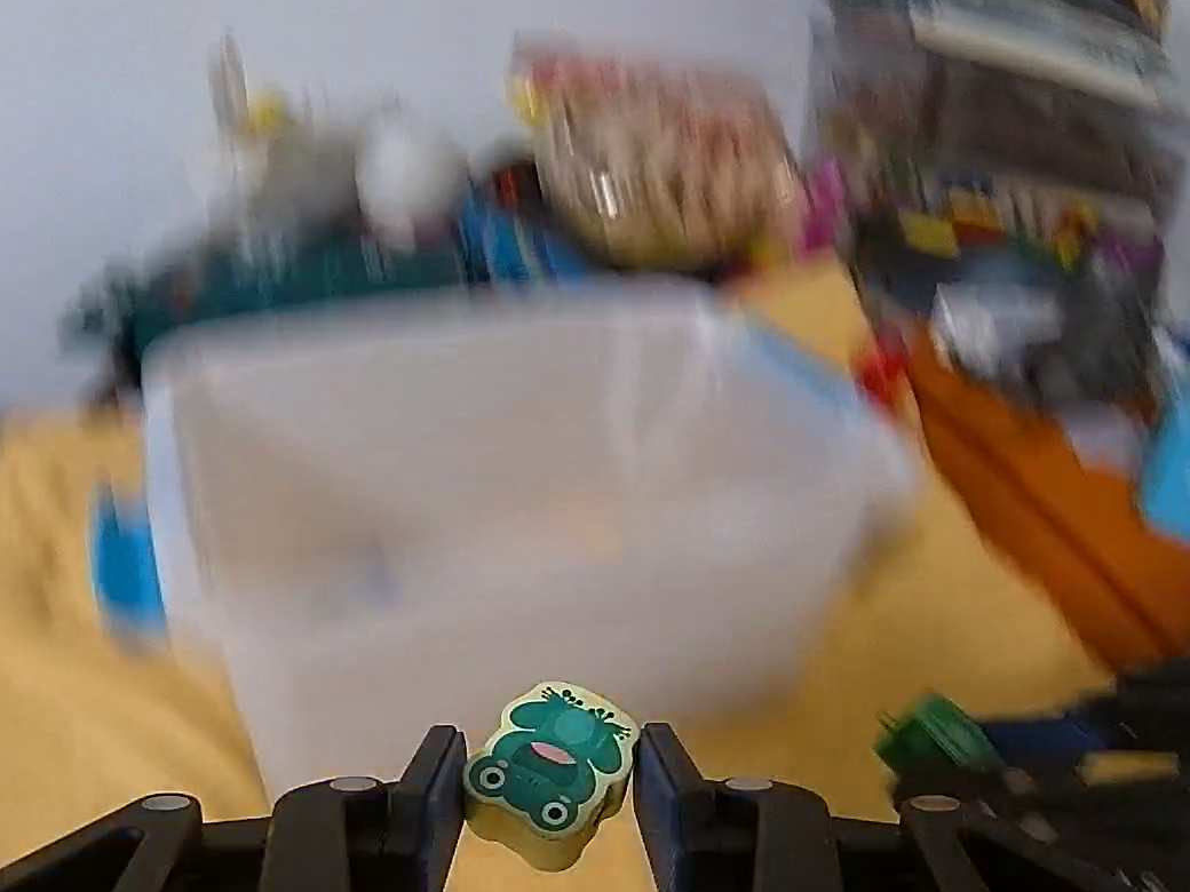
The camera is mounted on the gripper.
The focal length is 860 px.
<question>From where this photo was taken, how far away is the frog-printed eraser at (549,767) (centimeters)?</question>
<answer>13.6 cm</answer>
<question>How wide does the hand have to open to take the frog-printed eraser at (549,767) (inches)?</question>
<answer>0.9 in</answer>
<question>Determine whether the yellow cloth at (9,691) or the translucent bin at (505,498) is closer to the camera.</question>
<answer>the yellow cloth</answer>
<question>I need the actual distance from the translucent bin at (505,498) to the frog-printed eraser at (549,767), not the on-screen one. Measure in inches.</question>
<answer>11.5 in</answer>
